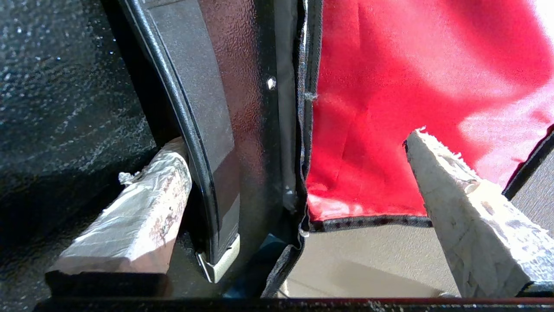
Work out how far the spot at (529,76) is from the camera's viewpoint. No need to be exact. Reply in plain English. The distance from the camera to the spot at (529,76) is 18 cm.
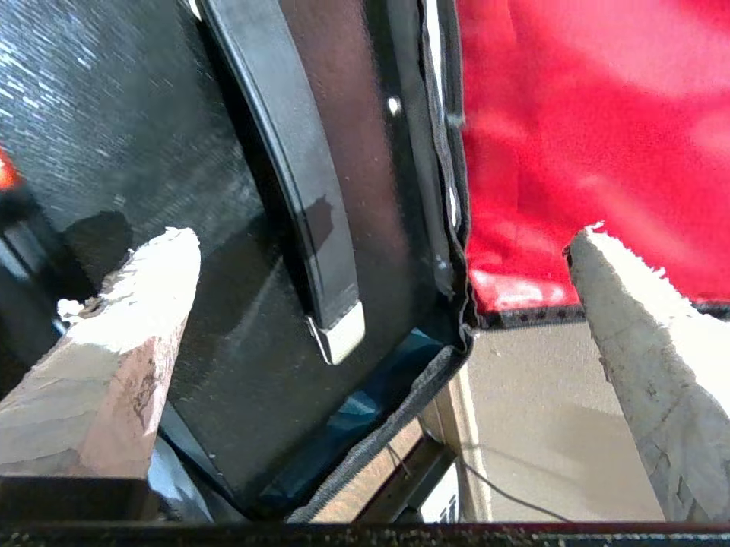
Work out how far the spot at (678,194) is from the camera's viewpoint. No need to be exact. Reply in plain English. The distance from the camera to the spot at (678,194) is 25 cm.
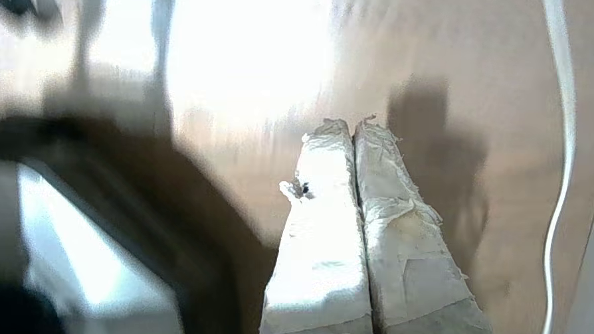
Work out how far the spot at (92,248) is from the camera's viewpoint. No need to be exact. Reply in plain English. The distance from the camera to the spot at (92,248) is 35 cm.
